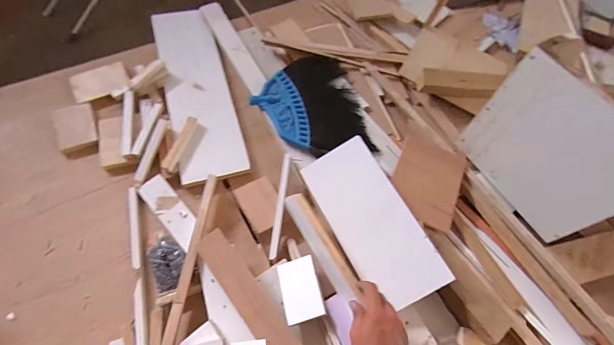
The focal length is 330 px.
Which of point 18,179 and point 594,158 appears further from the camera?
point 18,179

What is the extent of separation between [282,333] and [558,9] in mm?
1200

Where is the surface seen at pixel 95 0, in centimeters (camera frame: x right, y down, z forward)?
(-105.4, -85.9, 164.4)

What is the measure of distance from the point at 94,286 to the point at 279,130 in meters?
0.465

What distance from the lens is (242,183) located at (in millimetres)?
734

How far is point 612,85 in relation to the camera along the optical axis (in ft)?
2.945

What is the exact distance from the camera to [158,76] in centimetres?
78.4

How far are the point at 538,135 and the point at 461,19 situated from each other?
523 millimetres

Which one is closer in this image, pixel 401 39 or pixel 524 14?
pixel 401 39

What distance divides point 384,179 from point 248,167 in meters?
0.292

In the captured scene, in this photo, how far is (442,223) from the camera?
662mm

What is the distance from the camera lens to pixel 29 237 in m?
0.631

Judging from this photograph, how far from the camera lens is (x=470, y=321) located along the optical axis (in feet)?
1.958

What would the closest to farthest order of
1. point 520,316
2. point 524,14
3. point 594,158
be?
1. point 594,158
2. point 520,316
3. point 524,14

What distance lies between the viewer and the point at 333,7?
38.55 inches

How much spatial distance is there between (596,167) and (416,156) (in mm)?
305

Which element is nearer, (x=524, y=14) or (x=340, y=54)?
(x=340, y=54)

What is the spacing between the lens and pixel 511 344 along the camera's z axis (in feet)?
1.974

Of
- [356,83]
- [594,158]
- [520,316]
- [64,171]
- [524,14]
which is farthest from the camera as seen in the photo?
[524,14]

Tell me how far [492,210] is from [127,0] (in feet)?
6.326

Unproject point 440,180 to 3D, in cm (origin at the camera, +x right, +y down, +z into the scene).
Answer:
(28.7, 1.7, 71.0)

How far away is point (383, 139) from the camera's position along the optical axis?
0.784m

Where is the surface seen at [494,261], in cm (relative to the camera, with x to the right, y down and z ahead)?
(38.0, 18.0, 66.8)
